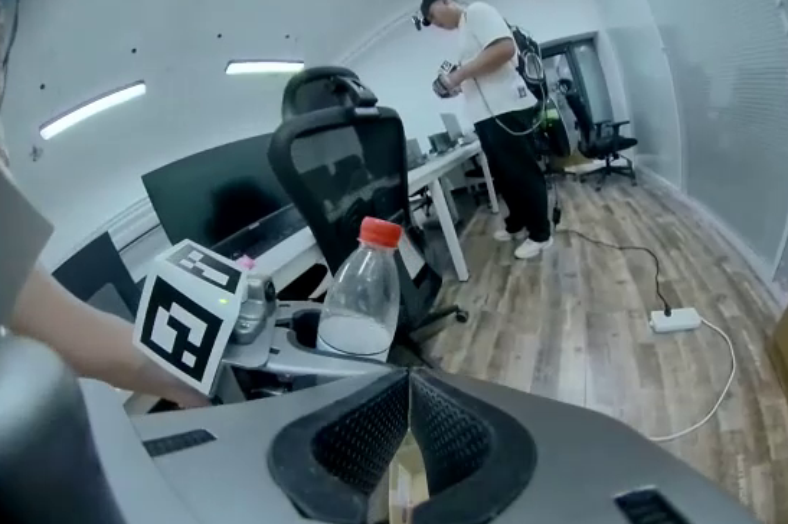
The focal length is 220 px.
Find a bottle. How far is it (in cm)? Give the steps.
Location: (359, 294)
Opposite edges: (333, 277), (399, 297)
Size in the image = sqrt((399 - 333)^2 + (297 - 277)^2) = 69 px
True size ≈ 5.0 cm
Distance = focal length * true size / size in the image = 220 * 5.0 / 69 = 15.9 cm
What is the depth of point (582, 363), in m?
0.67
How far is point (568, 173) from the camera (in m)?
2.45
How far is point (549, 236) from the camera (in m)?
1.38
